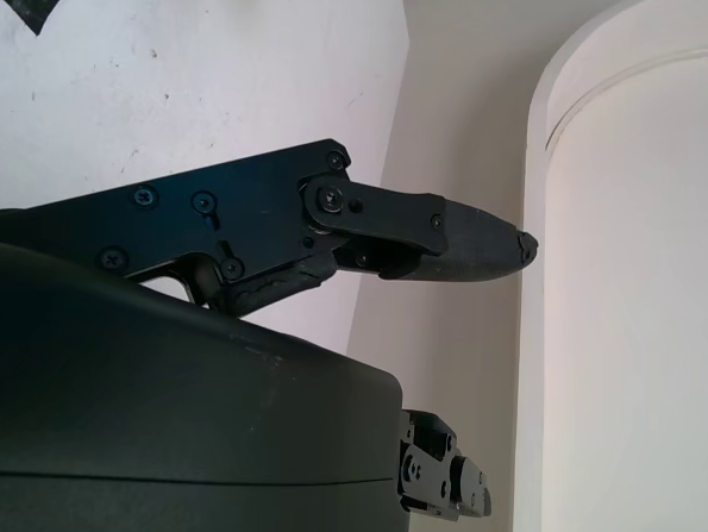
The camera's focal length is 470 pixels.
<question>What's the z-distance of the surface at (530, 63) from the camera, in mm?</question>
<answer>roughly 795 mm</answer>
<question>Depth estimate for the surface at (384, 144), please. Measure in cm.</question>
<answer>roughly 77.6 cm</answer>
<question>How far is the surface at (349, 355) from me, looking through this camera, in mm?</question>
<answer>roughly 689 mm</answer>
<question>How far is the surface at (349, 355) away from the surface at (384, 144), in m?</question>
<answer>roughly 0.349 m</answer>
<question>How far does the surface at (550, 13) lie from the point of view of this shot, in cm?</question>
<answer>roughly 81.7 cm</answer>
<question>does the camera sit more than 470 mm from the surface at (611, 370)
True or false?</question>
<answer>true</answer>
